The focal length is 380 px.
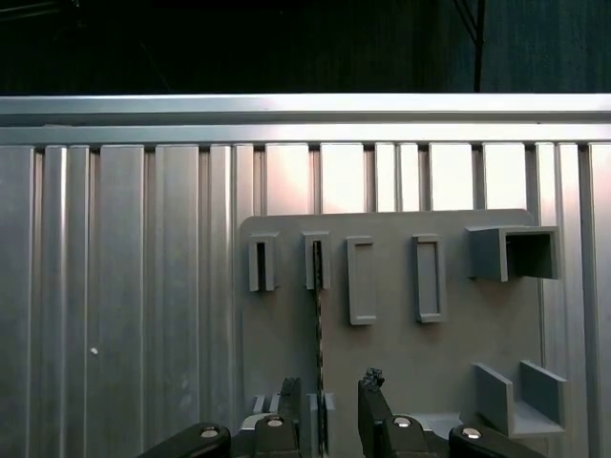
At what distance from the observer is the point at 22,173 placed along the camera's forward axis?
0.27 m

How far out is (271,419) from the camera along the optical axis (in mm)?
114

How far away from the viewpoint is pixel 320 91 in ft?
3.67

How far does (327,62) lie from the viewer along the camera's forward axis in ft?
3.69

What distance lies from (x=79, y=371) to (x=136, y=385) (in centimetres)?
4.2

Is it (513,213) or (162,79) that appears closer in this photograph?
(513,213)

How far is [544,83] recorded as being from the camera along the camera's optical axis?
45.53 inches

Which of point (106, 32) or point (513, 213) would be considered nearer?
point (513, 213)

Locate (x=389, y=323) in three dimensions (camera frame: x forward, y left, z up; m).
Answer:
(0.263, -0.060, -0.062)

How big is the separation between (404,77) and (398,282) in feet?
3.37

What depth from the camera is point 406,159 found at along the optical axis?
27.4cm

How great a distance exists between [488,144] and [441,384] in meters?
0.17

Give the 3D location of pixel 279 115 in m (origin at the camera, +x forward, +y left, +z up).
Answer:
(0.274, 0.018, 0.086)

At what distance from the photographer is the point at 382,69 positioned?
44.40 inches

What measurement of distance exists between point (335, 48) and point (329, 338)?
1072mm

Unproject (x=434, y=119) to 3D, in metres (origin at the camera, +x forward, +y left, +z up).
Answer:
(0.279, -0.097, 0.085)

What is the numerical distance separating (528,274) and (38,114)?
0.36 m

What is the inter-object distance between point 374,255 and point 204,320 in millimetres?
128

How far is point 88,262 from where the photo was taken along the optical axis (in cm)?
26.7

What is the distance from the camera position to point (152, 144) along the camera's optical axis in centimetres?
27.2
